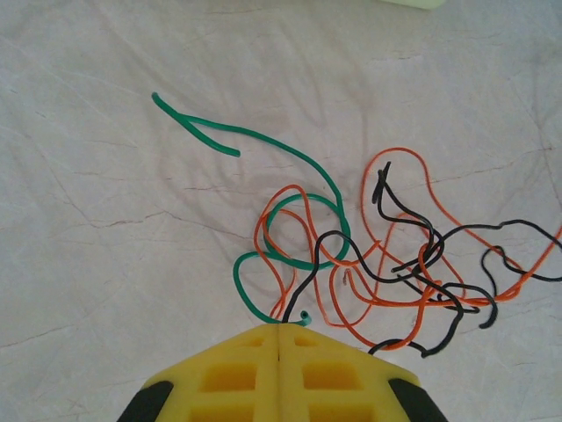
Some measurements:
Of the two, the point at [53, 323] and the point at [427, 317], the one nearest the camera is the point at [53, 323].
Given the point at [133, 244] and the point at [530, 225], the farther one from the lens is the point at [530, 225].
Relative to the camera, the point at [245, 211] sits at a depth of 190 millimeters.
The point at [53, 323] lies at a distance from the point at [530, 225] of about 295 millimeters.
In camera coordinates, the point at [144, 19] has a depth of 180 millimeters.
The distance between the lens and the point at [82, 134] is 172 millimeters.
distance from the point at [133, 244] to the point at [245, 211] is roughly 60 millimeters
